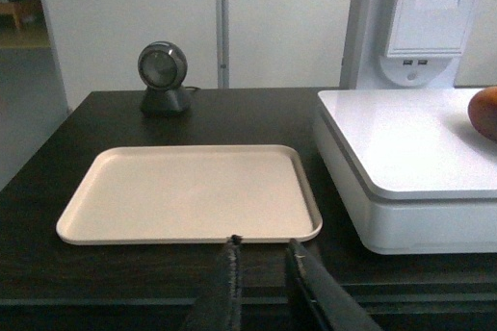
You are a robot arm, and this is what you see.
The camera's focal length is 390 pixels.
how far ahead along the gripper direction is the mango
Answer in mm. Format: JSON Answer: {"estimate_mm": 305}
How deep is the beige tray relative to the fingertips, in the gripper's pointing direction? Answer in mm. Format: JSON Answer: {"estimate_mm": 346}
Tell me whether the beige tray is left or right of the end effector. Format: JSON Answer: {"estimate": "left"}
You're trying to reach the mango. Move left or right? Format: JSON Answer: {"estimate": "right"}
